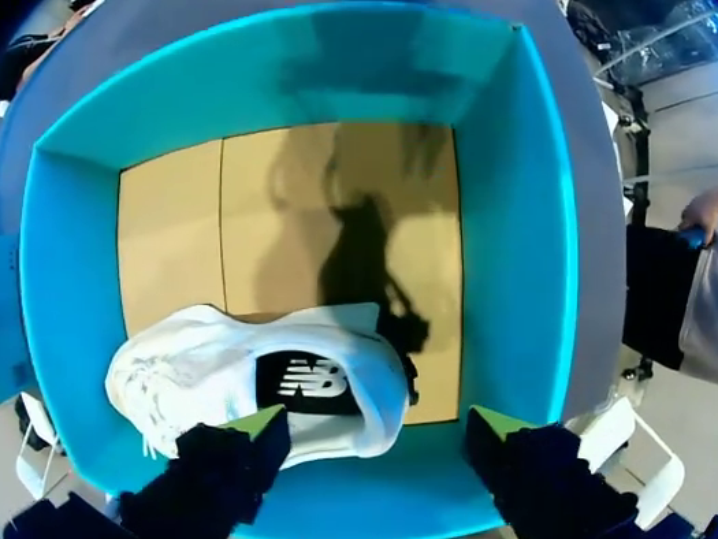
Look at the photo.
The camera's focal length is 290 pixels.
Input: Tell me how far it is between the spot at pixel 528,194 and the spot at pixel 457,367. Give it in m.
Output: Approx. 0.171 m.
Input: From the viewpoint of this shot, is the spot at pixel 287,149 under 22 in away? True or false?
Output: True.
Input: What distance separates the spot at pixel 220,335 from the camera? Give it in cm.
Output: Approx. 18.1 cm.
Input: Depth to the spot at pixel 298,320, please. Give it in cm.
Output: Approx. 22.5 cm.
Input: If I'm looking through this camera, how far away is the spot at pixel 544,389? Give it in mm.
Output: Approx. 116 mm.
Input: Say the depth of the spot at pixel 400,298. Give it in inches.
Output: Approx. 9.5 in.
